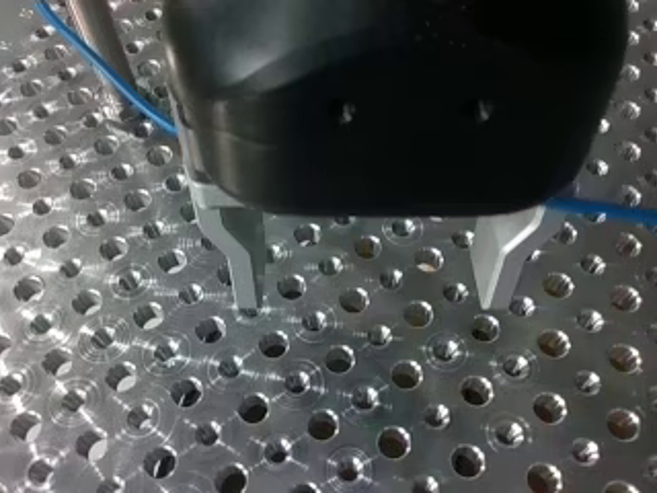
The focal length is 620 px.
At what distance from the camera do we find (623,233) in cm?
20.5

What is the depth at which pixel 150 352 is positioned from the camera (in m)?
0.185

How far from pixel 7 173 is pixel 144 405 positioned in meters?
0.104

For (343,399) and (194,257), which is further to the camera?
(194,257)

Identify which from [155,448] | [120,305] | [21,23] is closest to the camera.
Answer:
[155,448]

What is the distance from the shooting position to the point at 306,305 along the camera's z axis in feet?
0.632

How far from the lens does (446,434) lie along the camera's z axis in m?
0.171

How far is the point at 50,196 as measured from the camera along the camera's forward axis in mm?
216

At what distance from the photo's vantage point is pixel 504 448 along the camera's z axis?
169 millimetres

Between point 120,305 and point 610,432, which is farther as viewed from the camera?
point 120,305

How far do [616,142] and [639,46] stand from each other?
0.053 metres

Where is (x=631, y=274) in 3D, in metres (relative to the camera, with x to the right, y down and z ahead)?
(0.095, 0.009, 0.197)

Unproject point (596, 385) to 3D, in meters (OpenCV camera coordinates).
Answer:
(0.076, 0.040, 0.178)

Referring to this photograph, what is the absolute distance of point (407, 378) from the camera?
0.184 metres

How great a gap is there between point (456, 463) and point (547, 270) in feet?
0.222

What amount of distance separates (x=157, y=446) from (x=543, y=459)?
0.105 metres

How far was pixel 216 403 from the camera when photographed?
0.177 meters

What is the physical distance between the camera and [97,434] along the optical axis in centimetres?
17.3

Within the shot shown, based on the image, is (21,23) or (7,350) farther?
(21,23)

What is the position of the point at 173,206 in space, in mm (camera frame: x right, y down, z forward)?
(-53, -14, 213)

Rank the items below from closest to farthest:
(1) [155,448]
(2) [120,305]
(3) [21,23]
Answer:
(1) [155,448], (2) [120,305], (3) [21,23]

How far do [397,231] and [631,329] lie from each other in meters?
0.077

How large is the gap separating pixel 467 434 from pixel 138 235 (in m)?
0.121
